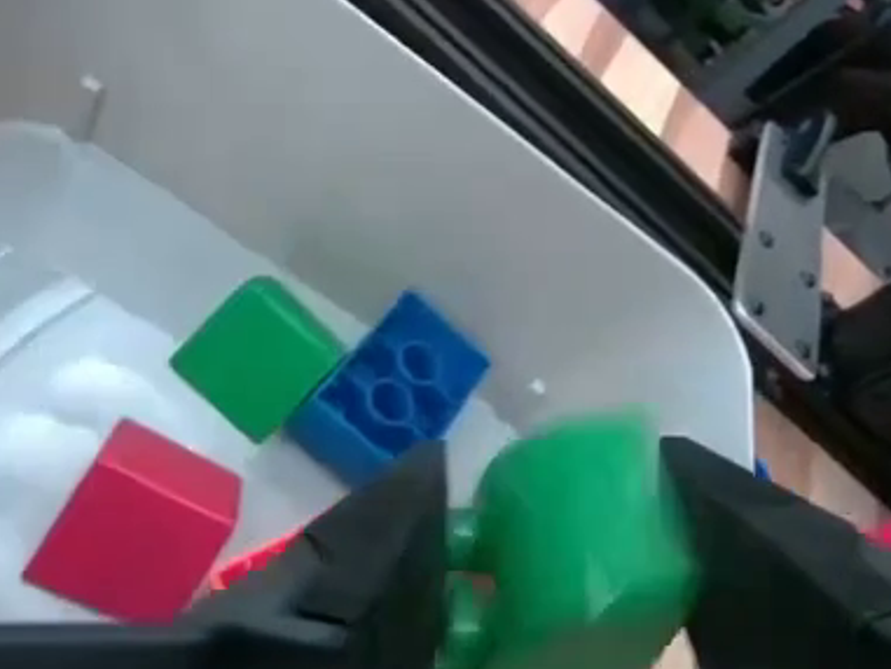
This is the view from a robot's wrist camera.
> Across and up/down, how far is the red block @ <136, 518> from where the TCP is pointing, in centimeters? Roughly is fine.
8 to the left / 3 down
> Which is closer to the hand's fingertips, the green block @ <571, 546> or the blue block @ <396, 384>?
green block
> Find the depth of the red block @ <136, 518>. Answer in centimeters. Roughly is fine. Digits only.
15
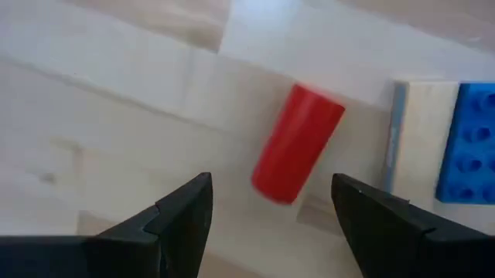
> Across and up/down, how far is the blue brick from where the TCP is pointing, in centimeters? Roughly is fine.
10 to the right / 1 up
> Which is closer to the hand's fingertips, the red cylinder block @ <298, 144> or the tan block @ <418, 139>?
red cylinder block
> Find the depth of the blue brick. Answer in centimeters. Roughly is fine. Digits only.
13
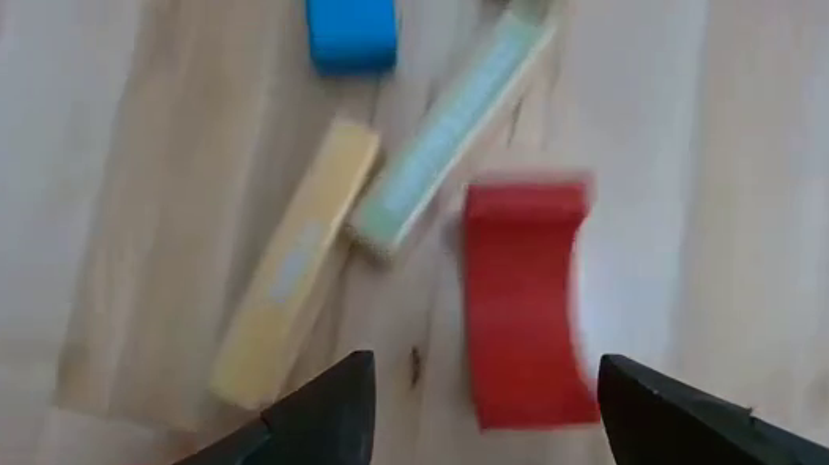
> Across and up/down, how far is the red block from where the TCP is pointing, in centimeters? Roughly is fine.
1 to the right / 0 up
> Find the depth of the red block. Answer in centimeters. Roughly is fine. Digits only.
14
